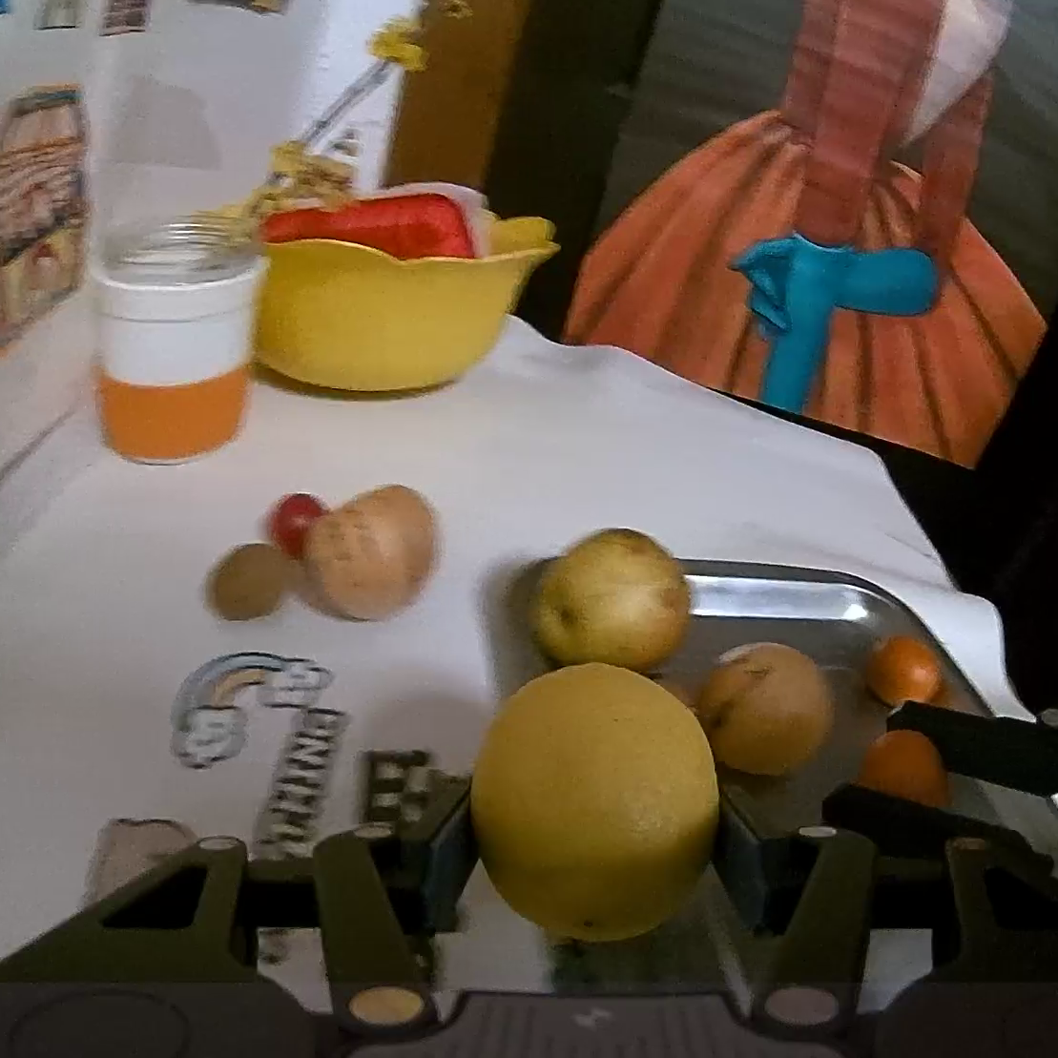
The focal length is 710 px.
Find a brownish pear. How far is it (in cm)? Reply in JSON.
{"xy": [764, 721], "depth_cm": 22.2}
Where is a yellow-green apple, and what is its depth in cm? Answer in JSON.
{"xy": [611, 597], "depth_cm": 22.6}
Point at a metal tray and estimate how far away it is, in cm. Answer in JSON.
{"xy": [788, 592], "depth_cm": 31.8}
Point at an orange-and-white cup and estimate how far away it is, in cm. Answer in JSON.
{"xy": [173, 349], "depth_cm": 25.2}
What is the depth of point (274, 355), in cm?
34.5
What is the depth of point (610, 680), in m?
0.146
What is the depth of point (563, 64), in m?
0.543
